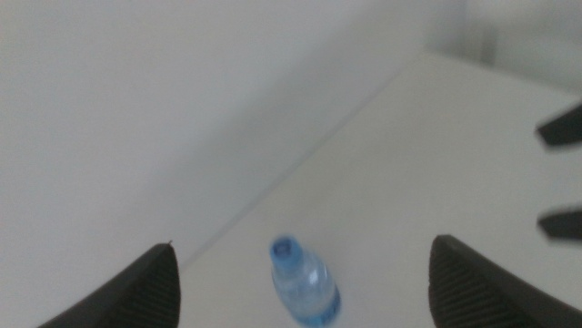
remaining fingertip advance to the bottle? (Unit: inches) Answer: around 10.2 in
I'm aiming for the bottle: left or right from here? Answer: right
